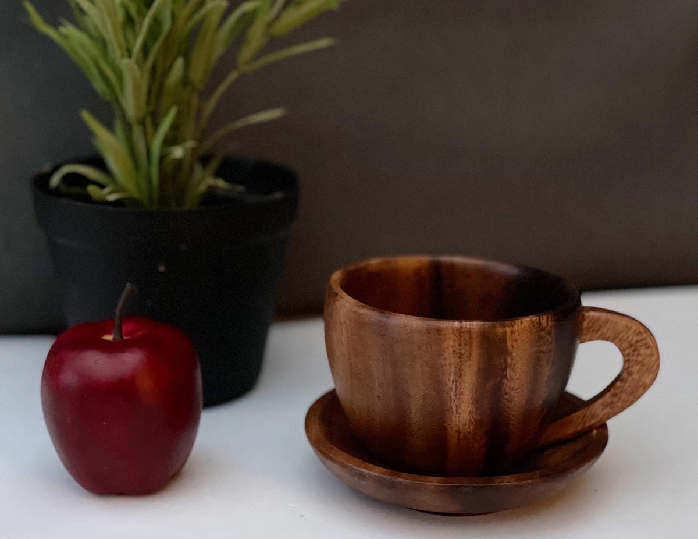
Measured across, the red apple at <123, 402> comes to 60 millimeters.
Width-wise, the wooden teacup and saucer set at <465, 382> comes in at 126 millimeters.
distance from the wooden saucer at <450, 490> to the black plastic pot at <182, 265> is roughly 166 millimeters
